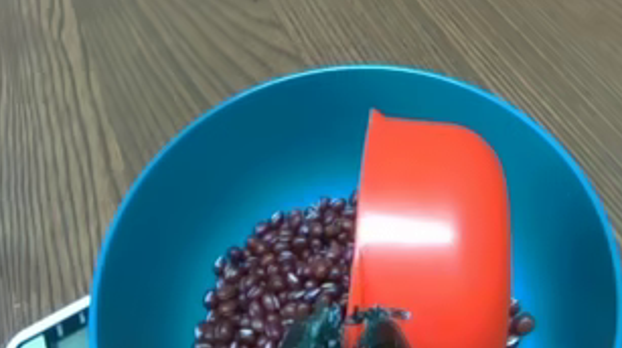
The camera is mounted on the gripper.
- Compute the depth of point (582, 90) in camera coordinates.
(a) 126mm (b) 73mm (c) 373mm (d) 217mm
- (c)
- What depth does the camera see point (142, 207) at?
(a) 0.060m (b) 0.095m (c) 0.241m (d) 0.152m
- (c)
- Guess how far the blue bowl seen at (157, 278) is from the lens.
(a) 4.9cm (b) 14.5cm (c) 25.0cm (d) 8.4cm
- (c)
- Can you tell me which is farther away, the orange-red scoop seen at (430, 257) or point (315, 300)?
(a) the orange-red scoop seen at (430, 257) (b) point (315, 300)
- (b)
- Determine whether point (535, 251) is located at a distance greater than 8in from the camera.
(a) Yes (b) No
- (a)
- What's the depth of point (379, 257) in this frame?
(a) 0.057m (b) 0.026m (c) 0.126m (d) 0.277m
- (c)
